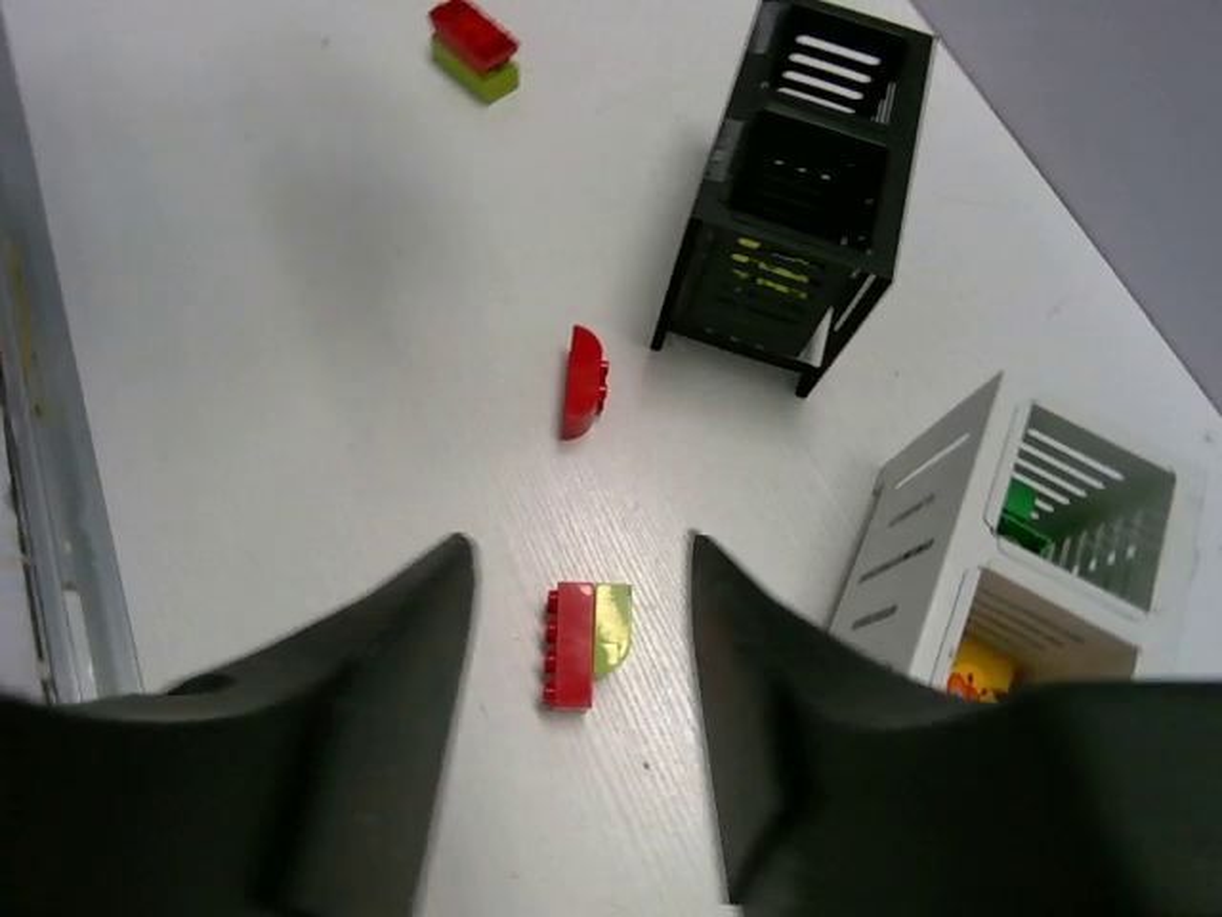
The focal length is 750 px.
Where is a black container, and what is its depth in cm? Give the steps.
Pixel: (791, 239)
Opposite edges: (708, 165), (899, 227)
Span in the image = sqrt((899 - 708)^2 + (227 - 165)^2) = 201 px
Physical span ≈ 10.3 cm
Distance = focal length * physical span / span in the image = 750 * 10.3 / 201 = 38.4 cm
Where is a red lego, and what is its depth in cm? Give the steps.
Pixel: (587, 367)
Opposite edges: (580, 434), (592, 336)
Span in the image = sqrt((592 - 580)^2 + (434 - 336)^2) = 99 px
Physical span ≈ 6.0 cm
Distance = focal length * physical span / span in the image = 750 * 6.0 / 99 = 45.5 cm
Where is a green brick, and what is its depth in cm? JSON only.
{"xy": [489, 86], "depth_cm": 54.3}
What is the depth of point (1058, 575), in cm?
31.8
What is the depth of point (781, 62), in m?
0.465
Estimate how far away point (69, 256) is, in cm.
46.8
